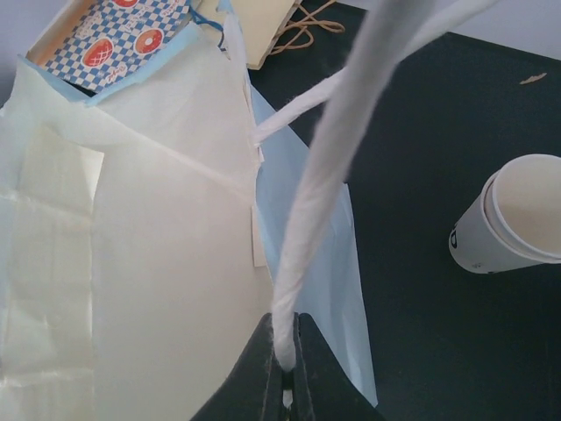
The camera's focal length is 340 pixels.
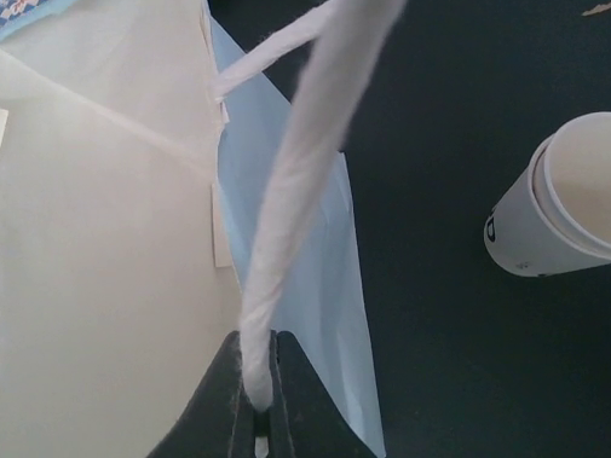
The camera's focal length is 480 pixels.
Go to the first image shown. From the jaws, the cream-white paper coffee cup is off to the right as seen in the photo.
